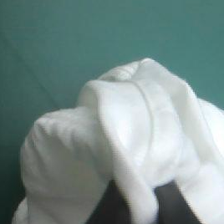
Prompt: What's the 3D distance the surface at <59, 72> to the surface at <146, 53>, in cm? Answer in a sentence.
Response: Between the surface at <59, 72> and the surface at <146, 53>, the distance is 5.1 centimetres.

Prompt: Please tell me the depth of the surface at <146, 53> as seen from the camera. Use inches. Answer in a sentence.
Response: Seen from the camera, the surface at <146, 53> lies at a depth of 9.2 inches.

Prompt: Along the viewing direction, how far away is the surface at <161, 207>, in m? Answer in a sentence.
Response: In camera coordinates, the surface at <161, 207> has a depth of 0.098 metres.

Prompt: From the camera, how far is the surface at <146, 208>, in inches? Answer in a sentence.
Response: The estimated depth of the surface at <146, 208> from the camera is 3.9 inches.

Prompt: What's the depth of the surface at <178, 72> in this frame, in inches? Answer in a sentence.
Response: The surface at <178, 72> lies at roughly 9.3 inches from the camera.

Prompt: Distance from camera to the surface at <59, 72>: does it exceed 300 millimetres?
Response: No.

